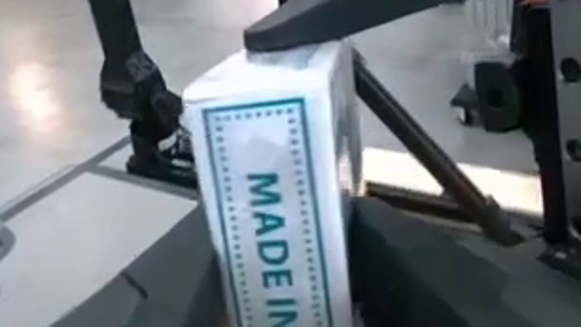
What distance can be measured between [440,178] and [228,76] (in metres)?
0.576

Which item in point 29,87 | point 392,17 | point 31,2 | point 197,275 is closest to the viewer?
point 197,275

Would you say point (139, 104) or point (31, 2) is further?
point (31, 2)

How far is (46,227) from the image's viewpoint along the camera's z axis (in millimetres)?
2368

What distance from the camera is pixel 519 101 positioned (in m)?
0.183

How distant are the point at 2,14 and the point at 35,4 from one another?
28.1 centimetres

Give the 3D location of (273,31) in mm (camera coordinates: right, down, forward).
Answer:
(-3, -25, 114)

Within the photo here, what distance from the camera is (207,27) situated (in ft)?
13.827

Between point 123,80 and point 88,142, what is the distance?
89.71 inches

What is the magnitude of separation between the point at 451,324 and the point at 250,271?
1.10 inches

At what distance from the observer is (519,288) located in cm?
7.5

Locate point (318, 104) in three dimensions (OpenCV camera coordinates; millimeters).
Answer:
(3, -8, 80)

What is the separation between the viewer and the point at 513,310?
0.068 m

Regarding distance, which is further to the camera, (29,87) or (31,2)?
(31,2)

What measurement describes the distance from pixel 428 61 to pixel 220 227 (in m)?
3.717

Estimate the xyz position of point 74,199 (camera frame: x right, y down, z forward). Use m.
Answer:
(-0.925, 0.154, 2.552)

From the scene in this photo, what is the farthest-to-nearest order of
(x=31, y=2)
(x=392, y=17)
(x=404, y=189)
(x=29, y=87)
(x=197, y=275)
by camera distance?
(x=31, y=2)
(x=29, y=87)
(x=404, y=189)
(x=392, y=17)
(x=197, y=275)

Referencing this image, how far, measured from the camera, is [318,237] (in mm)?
85

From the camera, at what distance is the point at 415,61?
3.681 metres

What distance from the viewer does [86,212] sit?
2449 millimetres

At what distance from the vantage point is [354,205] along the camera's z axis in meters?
0.104

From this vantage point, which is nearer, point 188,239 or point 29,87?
point 188,239

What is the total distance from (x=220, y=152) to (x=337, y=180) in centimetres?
1.6
